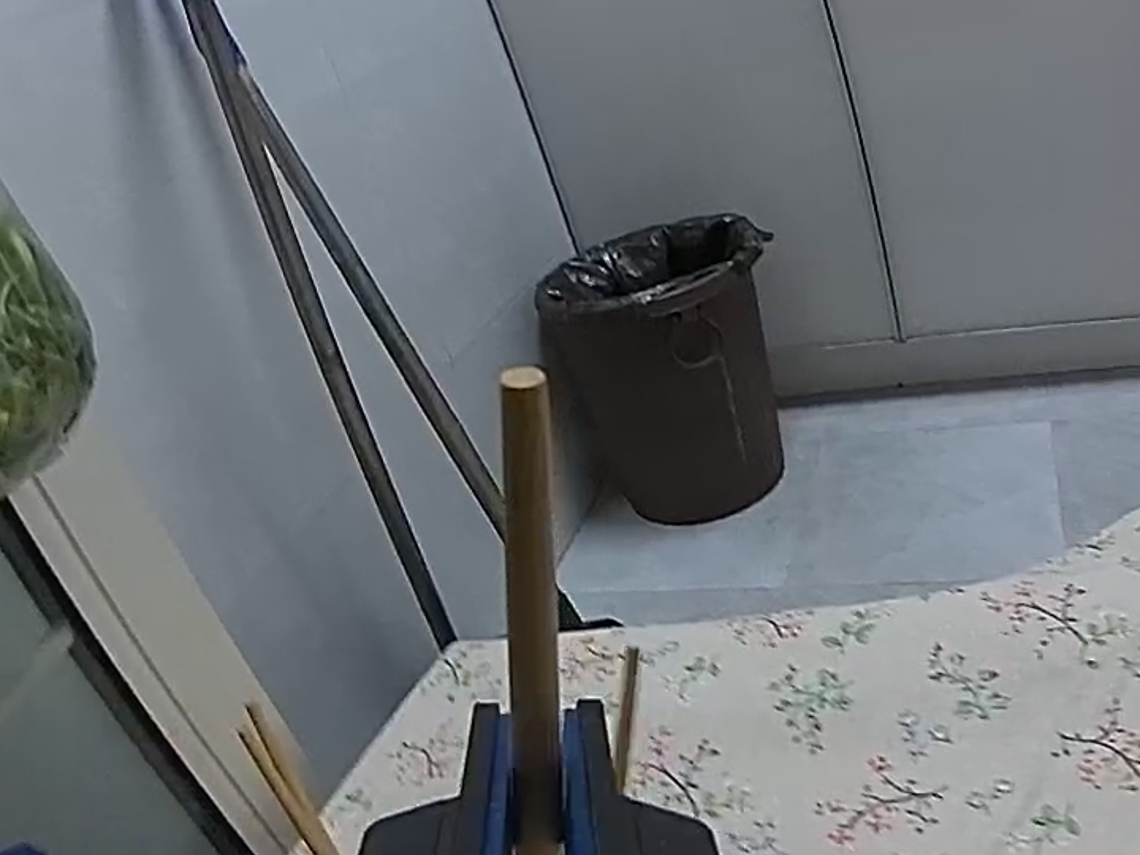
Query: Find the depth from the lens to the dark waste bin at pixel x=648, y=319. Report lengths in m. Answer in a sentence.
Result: Relative to the camera, the dark waste bin at pixel x=648, y=319 sits at a depth of 1.007 m.
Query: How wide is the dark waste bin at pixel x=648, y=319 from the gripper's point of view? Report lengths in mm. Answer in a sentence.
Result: The width across the dark waste bin at pixel x=648, y=319 works out to 227 mm.
